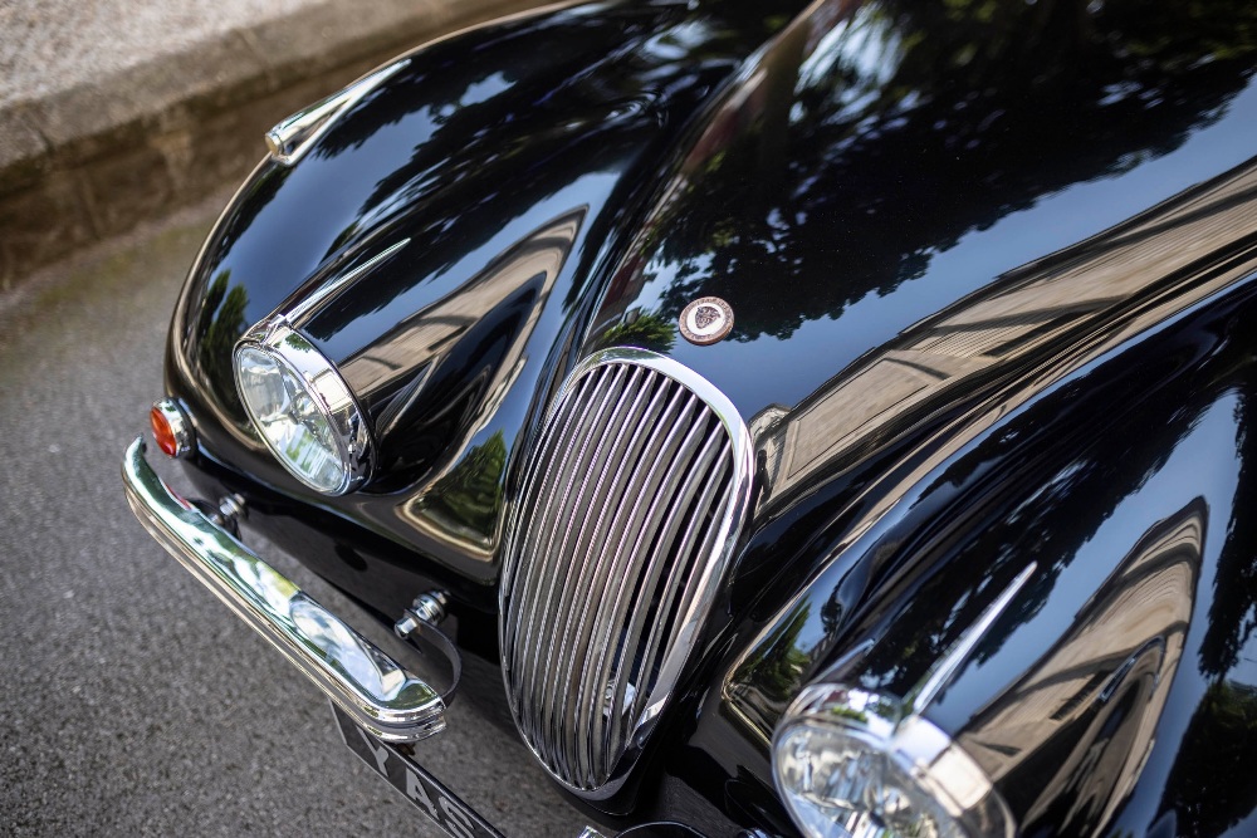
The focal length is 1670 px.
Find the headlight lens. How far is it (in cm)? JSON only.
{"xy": [302, 408], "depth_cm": 165.7}
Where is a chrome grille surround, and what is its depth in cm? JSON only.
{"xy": [616, 559], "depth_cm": 151.0}
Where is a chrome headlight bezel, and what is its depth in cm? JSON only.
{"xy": [321, 398], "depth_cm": 162.6}
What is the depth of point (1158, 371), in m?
1.528
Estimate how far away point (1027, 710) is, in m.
1.288
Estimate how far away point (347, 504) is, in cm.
170.4
